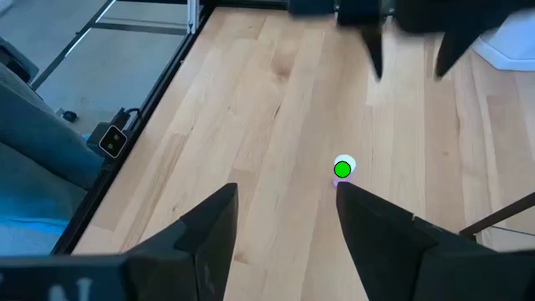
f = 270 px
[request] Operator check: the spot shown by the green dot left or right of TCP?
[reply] My answer: right.
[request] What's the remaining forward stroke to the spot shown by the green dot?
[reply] The spot shown by the green dot: 21.5 cm.
